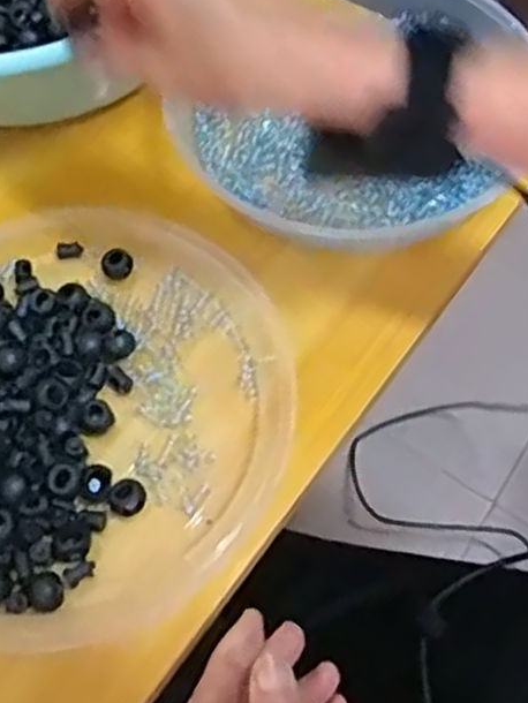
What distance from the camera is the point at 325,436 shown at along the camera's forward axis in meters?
0.462

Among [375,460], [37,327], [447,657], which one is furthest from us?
[375,460]

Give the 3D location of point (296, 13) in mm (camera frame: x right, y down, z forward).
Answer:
(13, -129, 315)

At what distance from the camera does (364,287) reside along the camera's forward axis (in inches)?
18.95

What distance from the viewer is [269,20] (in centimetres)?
31.5

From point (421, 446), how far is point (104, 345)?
569 millimetres

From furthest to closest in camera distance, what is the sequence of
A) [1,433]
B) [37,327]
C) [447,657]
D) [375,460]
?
[375,460] > [447,657] > [37,327] > [1,433]

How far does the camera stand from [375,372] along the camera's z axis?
1.520 feet

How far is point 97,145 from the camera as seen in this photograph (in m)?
0.522

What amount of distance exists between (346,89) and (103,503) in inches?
8.84

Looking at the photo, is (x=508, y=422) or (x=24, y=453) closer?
(x=24, y=453)

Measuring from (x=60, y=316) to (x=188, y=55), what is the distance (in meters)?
0.184

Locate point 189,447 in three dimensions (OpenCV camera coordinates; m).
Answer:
(-0.037, 0.047, 0.428)

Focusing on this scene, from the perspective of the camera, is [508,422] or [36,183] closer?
[36,183]

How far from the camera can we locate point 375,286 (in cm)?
48.1

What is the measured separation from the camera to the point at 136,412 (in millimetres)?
440

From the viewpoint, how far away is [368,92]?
0.314m

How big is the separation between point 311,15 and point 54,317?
22.4 cm

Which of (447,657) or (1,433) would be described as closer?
(1,433)

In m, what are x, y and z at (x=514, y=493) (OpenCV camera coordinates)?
(0.263, 0.148, 0.908)

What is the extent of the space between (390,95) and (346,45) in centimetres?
2.5

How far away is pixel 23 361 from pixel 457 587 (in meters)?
0.299

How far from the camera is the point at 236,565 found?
44.0 cm
